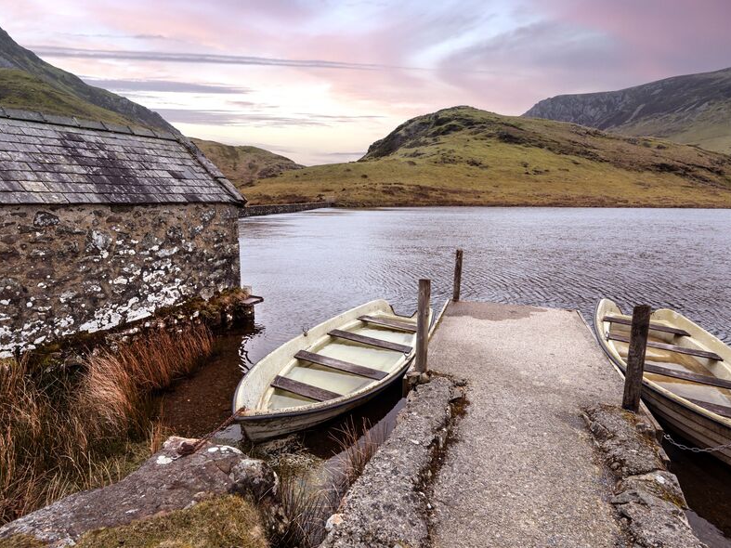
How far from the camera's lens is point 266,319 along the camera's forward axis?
13647 millimetres

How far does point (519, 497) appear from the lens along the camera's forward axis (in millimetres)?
4602

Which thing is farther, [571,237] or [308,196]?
[308,196]

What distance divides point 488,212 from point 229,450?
61.3 metres

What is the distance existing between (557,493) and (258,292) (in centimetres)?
1415

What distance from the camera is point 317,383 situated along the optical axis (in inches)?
318

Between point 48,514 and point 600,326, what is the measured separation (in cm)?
1088

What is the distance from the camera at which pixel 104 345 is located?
8603mm

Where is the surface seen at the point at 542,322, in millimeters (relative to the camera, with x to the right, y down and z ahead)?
(4573, 1267, 11160)

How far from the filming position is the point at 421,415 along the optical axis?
6.04 m

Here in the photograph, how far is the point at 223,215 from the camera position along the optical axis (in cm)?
1129

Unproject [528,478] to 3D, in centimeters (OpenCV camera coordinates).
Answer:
(185, 233, 490)

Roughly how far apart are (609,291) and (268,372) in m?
15.6

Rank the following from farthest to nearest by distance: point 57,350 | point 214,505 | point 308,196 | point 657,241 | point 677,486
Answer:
1. point 308,196
2. point 657,241
3. point 57,350
4. point 677,486
5. point 214,505

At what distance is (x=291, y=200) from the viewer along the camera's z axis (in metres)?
71.7

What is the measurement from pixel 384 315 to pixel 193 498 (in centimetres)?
823

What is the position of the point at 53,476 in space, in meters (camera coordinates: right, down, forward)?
(-3.89, 2.52, 5.14)

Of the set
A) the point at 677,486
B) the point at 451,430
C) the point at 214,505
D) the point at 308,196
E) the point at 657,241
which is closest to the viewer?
the point at 214,505

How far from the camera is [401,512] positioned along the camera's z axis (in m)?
4.20

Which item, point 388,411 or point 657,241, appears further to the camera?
point 657,241

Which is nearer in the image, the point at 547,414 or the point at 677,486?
the point at 677,486

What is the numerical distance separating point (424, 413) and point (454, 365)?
2.18 metres

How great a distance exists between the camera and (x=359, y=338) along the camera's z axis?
31.6ft
